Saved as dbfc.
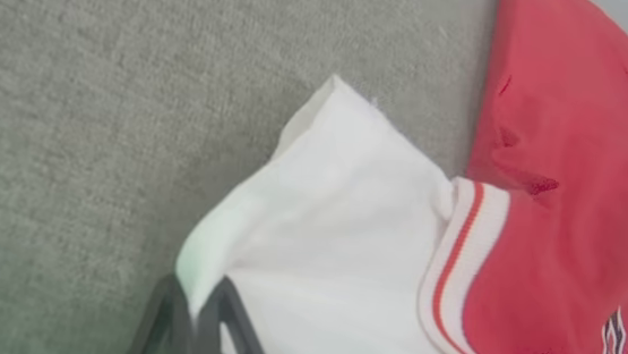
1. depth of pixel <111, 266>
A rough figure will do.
11 cm
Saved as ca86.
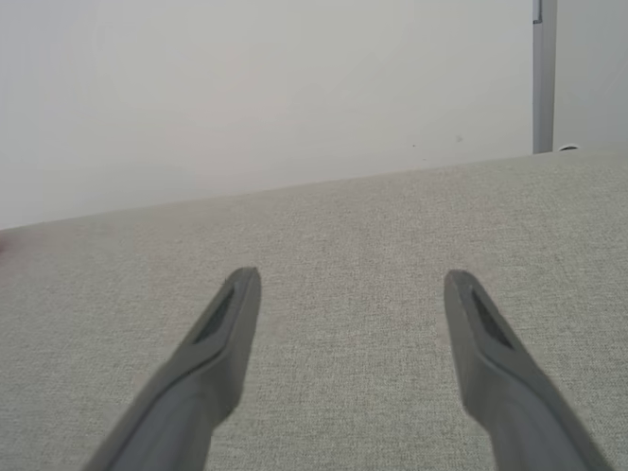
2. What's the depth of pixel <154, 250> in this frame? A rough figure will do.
42 cm
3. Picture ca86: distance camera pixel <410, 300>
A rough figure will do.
28 cm
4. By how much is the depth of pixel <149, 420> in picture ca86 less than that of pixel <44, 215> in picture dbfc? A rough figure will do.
3 cm
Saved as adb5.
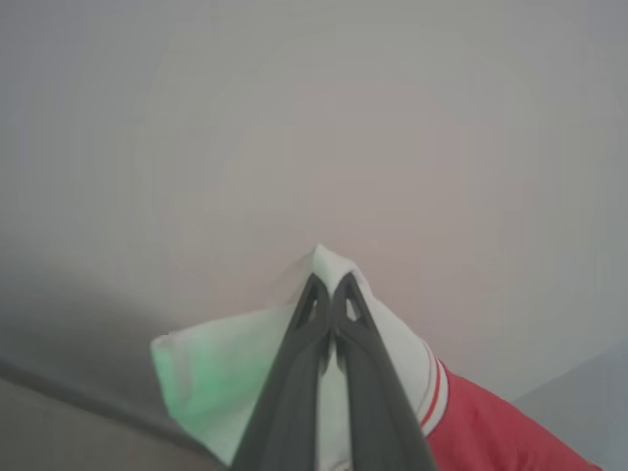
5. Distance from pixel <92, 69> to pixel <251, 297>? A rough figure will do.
24 cm
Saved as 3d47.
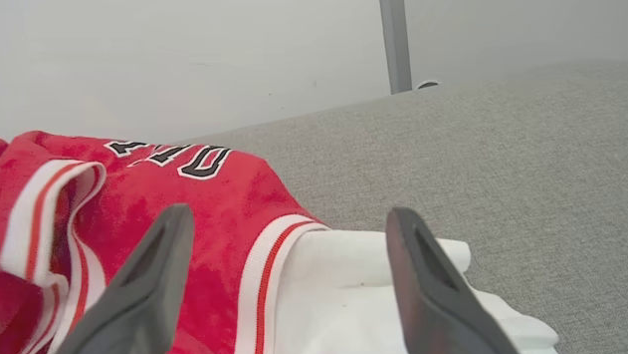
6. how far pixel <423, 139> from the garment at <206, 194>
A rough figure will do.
19 cm
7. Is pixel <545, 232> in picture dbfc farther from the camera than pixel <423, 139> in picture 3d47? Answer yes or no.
no
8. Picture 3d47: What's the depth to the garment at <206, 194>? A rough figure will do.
24 cm
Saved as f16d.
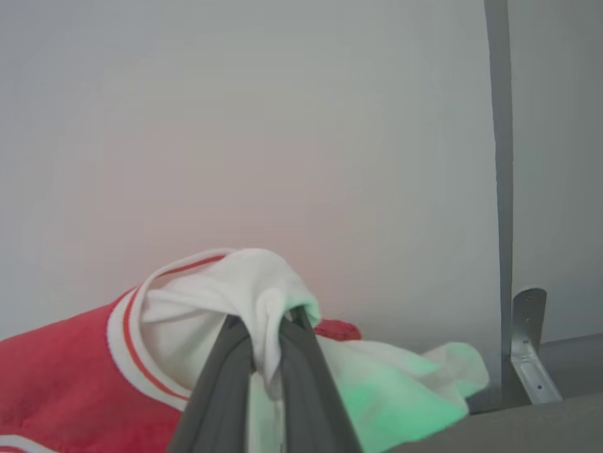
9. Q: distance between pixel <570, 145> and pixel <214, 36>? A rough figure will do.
35 cm
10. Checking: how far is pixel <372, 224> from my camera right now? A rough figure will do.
34 cm
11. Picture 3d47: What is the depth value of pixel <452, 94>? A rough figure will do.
43 cm
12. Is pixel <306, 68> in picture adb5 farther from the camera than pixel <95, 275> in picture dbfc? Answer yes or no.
yes
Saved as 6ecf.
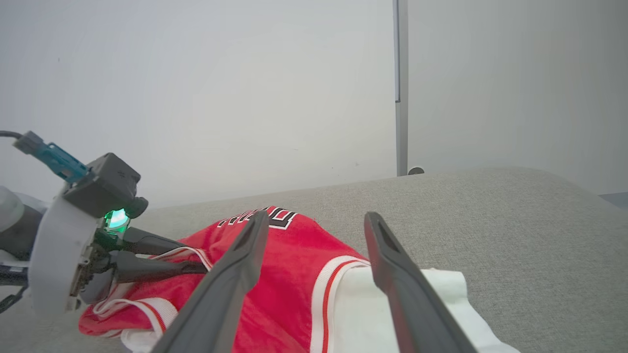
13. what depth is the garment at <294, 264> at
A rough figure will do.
19 cm
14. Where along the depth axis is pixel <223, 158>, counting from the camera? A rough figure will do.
61 cm
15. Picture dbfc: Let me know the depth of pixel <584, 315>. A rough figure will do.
21 cm
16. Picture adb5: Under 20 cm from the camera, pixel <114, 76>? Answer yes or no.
no
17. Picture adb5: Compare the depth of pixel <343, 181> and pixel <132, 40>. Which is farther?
pixel <343, 181>
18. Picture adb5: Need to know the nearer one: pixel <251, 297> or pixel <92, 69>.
pixel <92, 69>
